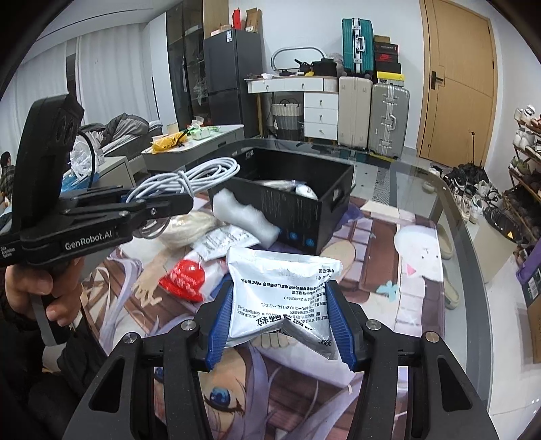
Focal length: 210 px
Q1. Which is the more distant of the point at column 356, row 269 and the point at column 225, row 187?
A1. point at column 225, row 187

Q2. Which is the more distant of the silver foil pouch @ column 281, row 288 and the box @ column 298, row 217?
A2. box

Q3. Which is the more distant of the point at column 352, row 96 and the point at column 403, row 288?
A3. point at column 352, row 96

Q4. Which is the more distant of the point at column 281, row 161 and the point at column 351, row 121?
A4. point at column 351, row 121

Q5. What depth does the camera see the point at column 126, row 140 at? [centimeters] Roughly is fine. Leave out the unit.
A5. 131

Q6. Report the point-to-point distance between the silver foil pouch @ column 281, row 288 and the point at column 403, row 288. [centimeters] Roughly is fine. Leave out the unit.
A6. 16

